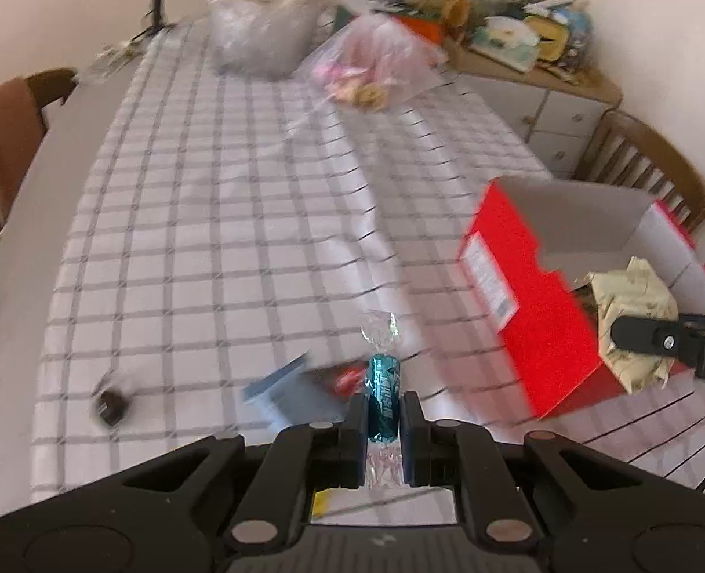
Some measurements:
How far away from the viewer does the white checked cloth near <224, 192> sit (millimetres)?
479

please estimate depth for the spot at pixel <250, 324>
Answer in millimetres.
370

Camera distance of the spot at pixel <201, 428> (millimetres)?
300

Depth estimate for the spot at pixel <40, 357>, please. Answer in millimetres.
306

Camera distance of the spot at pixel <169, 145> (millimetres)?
528

